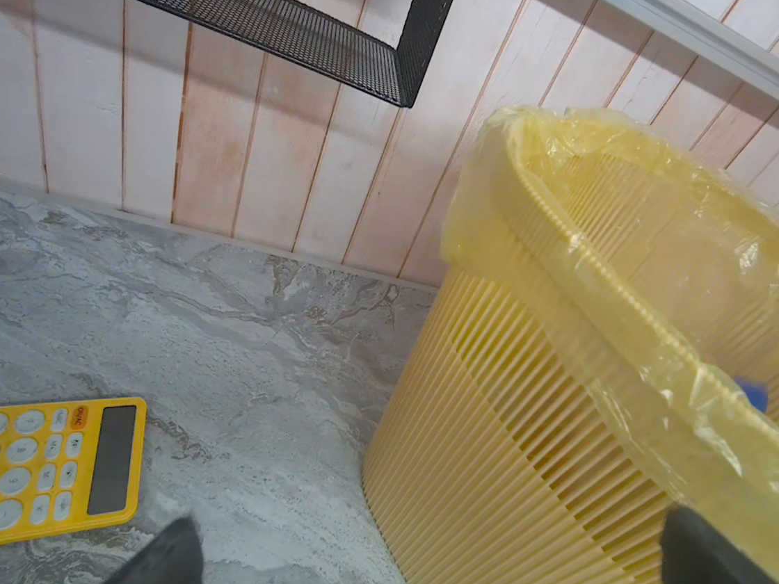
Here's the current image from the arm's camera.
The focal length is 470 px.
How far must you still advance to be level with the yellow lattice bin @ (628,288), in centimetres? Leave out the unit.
8.8

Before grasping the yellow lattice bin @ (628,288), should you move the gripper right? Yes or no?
yes

